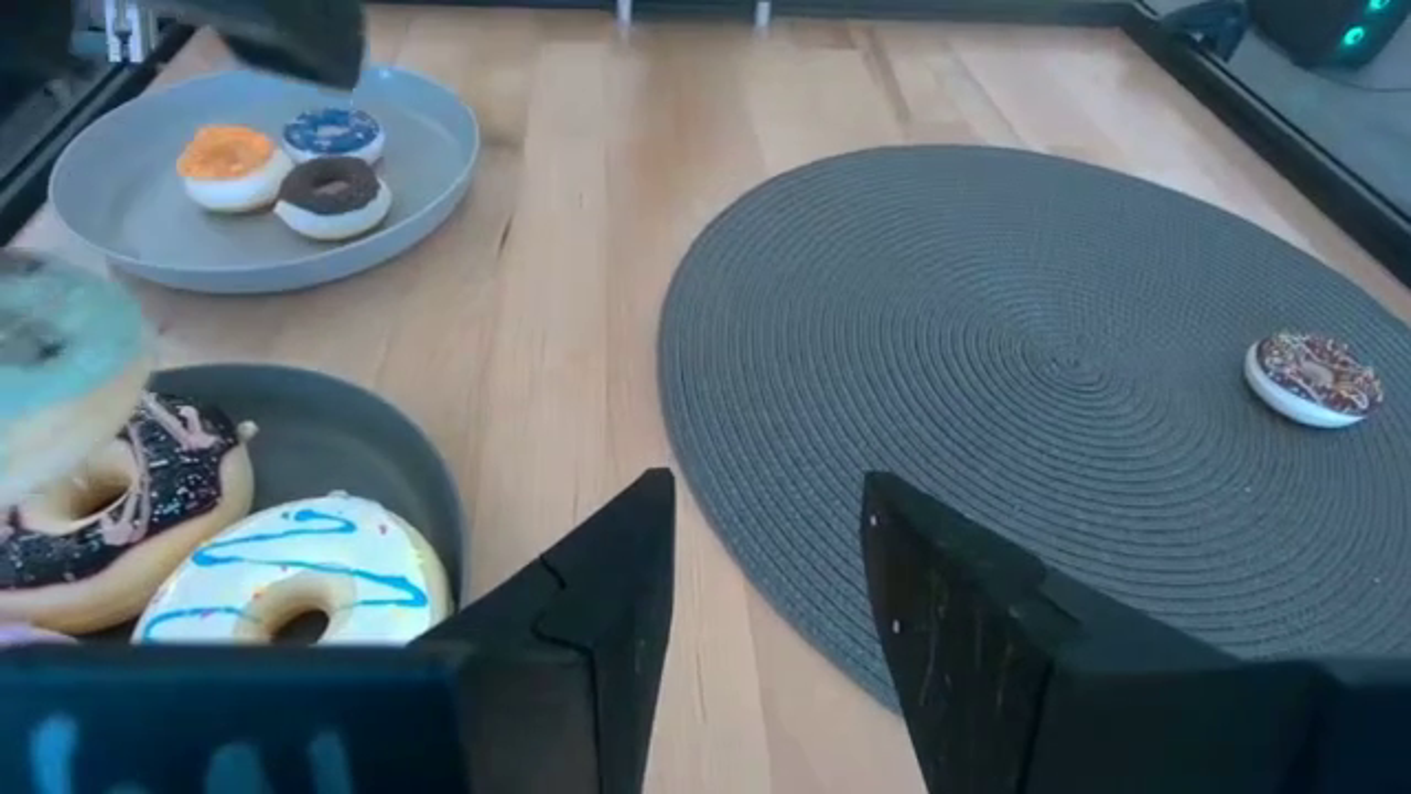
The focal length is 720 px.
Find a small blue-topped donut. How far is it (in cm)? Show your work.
Position in the image: (331, 131)
Edges: (283, 135), (384, 135)
Size in the image = 384 - 283 = 101 px
Real size ≈ 5.1 cm
Distance = focal length · real size / size in the image = 720 · 5.1 / 101 = 36.4 cm
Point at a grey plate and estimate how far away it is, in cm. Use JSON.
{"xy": [199, 252], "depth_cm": 33.1}
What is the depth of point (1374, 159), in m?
0.43
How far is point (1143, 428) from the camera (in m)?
0.30
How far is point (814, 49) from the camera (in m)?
0.52
